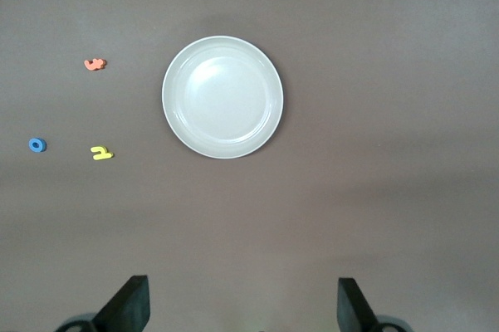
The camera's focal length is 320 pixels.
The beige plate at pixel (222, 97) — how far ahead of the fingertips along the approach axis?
About 402 mm
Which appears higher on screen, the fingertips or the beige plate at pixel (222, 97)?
The beige plate at pixel (222, 97)
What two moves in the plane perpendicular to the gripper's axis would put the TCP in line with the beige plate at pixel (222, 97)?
Left 62 mm, then up 134 mm
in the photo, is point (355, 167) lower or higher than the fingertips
Higher
